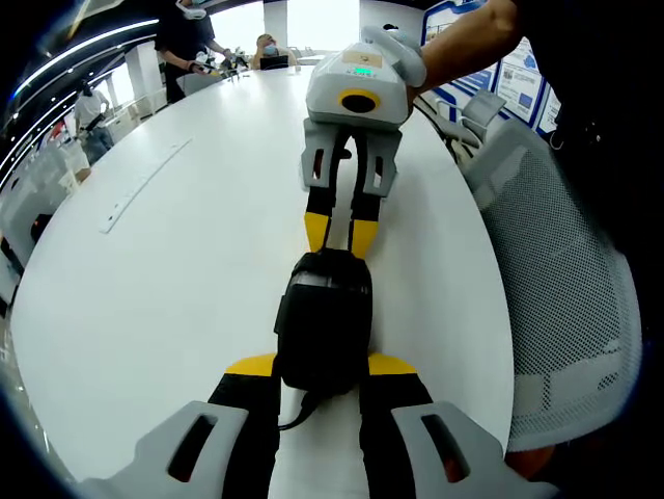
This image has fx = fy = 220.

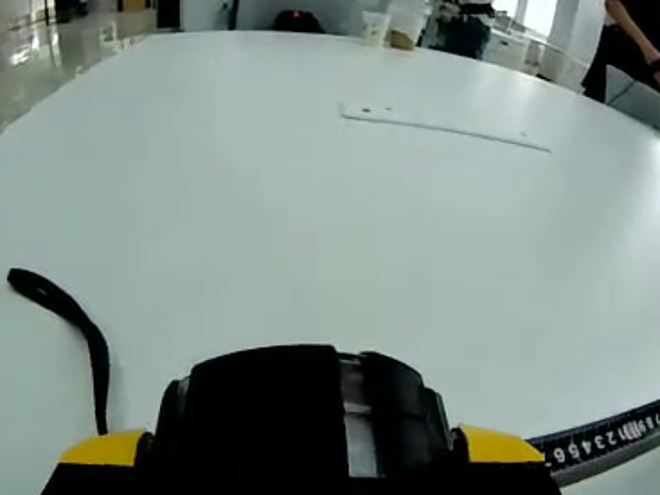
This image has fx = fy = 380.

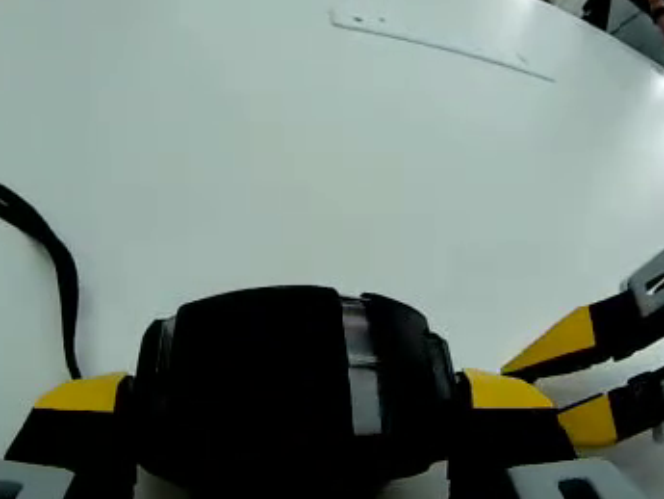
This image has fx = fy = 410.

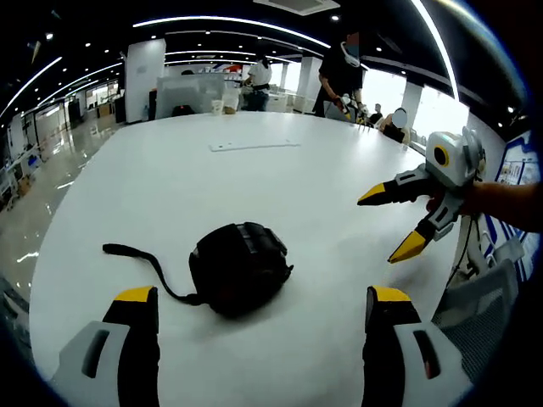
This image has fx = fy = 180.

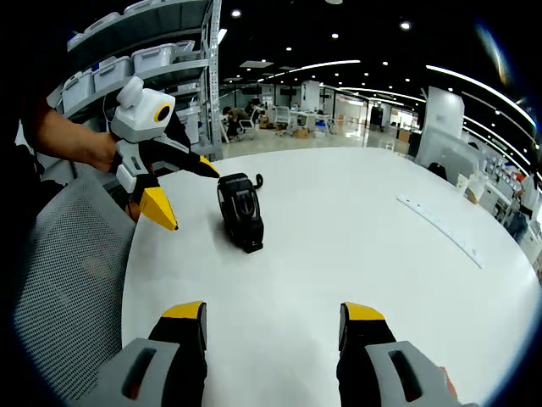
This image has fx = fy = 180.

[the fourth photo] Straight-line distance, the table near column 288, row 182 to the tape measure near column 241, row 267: 287 mm.
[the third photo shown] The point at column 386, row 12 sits 461 mm from the camera.
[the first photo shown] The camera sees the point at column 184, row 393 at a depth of 134 mm.
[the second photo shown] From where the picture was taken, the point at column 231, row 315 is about 201 mm away.
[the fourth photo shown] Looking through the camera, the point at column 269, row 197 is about 333 mm away.
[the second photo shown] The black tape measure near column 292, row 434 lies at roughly 71 mm from the camera.
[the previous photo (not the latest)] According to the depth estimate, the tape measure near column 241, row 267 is 125 mm from the camera.
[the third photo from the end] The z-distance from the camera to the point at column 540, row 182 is 299 mm.
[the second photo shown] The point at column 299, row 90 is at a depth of 501 mm.
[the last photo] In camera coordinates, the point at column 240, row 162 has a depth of 554 mm.
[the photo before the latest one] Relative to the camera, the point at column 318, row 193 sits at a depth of 369 mm.
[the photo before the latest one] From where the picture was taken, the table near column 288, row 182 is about 387 mm away.
